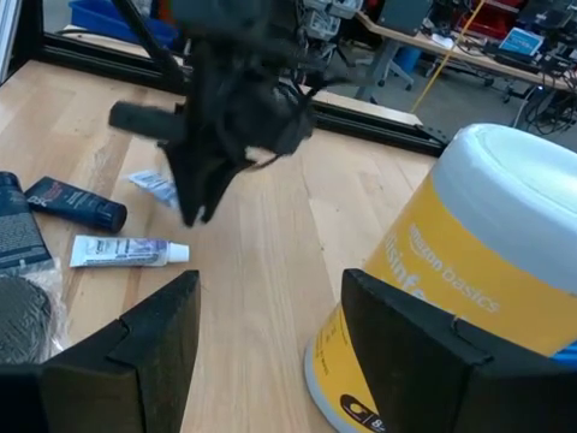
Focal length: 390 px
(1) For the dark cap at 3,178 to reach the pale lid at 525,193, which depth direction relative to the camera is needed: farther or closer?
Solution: closer
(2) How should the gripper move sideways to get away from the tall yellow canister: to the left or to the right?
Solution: left
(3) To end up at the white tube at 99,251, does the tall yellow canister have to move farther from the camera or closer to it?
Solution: farther
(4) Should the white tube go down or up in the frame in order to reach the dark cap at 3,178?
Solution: up
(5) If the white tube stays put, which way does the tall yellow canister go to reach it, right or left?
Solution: left
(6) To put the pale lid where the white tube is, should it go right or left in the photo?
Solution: left
